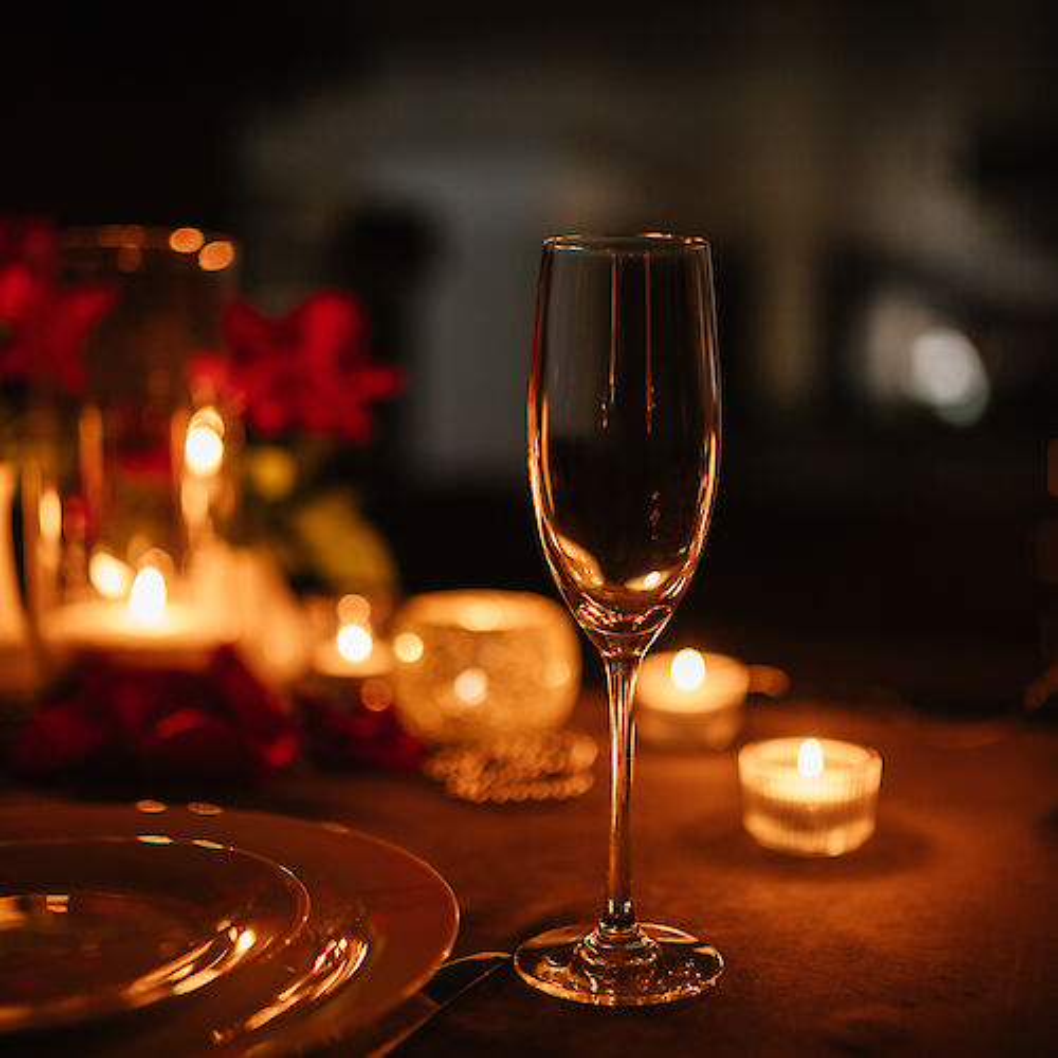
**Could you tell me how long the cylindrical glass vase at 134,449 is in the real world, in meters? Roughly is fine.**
~0.18 m

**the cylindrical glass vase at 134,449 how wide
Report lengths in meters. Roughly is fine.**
~0.08 m

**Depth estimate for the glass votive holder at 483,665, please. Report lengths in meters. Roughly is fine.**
~0.96 m

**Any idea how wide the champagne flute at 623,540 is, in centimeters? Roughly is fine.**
~5 cm

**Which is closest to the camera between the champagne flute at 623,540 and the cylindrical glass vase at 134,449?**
The champagne flute

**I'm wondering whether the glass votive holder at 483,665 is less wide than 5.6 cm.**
Nope

